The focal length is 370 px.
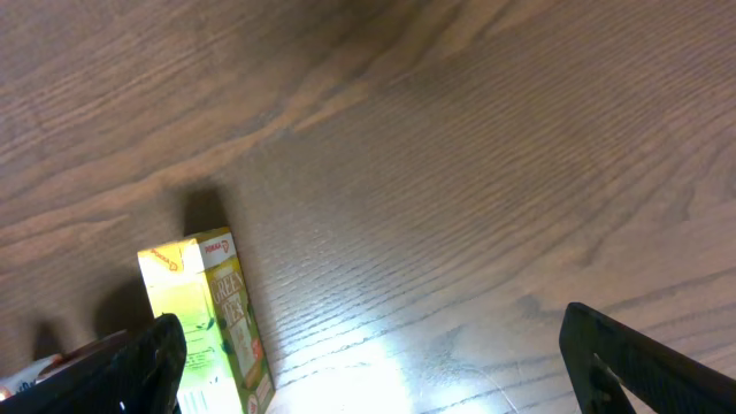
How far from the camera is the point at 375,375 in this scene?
27.8 cm

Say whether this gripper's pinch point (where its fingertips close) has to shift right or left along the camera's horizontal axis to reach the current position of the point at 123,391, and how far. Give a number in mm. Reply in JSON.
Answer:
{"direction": "left", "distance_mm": 47}

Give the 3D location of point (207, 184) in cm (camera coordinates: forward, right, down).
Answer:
(27.3, -11.5, -1.5)

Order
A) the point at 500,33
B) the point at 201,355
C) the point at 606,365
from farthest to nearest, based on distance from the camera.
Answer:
the point at 500,33 > the point at 201,355 > the point at 606,365

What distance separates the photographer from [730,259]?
26.5 centimetres

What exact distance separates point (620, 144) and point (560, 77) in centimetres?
6.4

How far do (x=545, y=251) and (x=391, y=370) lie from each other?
0.469 feet

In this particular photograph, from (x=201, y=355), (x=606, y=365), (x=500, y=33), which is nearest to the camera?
(x=606, y=365)

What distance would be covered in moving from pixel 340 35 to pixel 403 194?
4.79 inches

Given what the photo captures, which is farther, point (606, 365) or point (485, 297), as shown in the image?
point (485, 297)

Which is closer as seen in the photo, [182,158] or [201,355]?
[201,355]

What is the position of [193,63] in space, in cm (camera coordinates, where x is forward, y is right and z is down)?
(26.9, -12.3, -10.3)

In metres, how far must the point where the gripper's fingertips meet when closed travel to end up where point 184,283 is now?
0.166

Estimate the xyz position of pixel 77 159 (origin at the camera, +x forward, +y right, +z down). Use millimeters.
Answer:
(275, -214, -34)

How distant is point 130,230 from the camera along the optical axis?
0.909ft

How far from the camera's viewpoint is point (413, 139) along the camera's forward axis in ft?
0.874

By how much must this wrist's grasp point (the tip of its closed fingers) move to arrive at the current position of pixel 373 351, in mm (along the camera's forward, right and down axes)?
(182, 7, 73)

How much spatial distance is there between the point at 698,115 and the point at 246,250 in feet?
1.102

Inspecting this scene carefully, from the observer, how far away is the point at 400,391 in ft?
0.911

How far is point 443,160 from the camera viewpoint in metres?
0.267

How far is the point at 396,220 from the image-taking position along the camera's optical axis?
27.0 centimetres

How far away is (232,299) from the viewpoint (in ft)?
0.822

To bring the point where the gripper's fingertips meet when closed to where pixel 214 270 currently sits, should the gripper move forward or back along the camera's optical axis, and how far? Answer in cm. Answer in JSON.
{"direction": "forward", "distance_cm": 13.9}

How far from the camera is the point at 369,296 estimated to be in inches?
10.79

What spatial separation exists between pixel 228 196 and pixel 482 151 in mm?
186

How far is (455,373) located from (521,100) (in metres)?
0.203

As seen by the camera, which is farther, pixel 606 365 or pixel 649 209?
pixel 649 209
